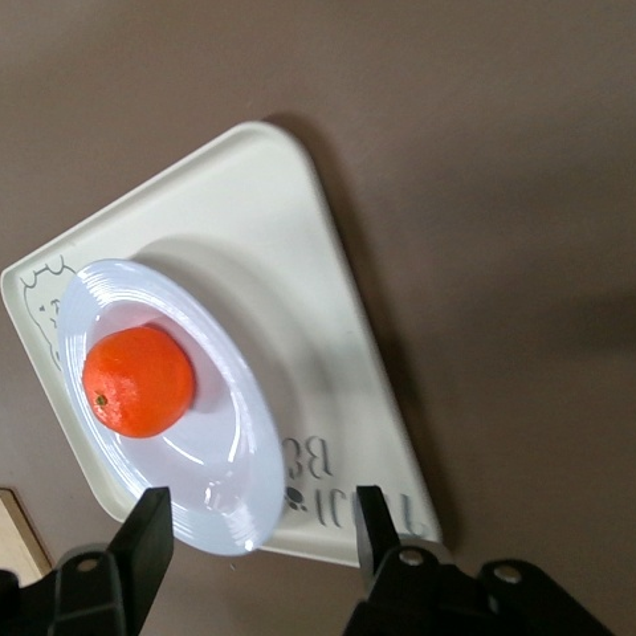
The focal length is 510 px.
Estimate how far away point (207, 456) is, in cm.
39.2
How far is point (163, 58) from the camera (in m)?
0.29
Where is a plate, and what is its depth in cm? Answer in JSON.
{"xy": [219, 457], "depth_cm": 38.1}
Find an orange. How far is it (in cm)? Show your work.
Location: (137, 371)
Edge pixels: (114, 332), (162, 430)
Apparent span = sqrt((162 - 114)**2 + (430 - 332)**2) = 109 px
Actual span ~ 7.2 cm
Distance from the camera = focal length * actual span / apparent span = 510 * 7.2 / 109 = 33.7 cm
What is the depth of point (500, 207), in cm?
20.8
